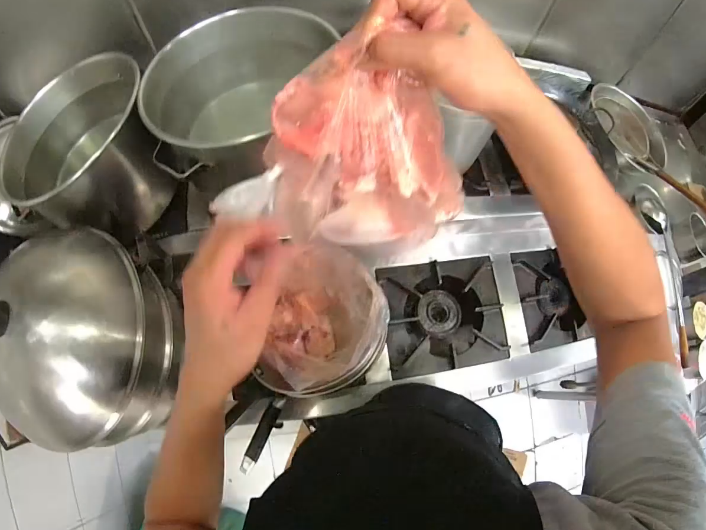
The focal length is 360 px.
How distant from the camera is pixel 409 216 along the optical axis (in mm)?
304

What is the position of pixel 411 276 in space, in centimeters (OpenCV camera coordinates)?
(14.0, 2.6, 85.8)

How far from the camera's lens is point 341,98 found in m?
0.245

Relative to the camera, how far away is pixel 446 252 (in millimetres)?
889

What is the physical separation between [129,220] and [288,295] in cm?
40.0

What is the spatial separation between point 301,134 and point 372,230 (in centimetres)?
10.5

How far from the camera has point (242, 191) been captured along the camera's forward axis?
31.1 cm

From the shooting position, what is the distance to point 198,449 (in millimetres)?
273

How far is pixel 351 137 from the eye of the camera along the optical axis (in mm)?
266

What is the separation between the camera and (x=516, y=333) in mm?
823

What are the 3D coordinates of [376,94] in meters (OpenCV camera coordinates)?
(0.018, -0.124, 0.242)

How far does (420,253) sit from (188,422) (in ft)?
2.282

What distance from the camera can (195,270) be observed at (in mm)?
264

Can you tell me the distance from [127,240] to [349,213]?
0.612m

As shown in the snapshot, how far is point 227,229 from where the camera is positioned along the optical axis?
0.898 ft

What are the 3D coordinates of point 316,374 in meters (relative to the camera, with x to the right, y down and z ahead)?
(-0.064, 0.193, 0.618)
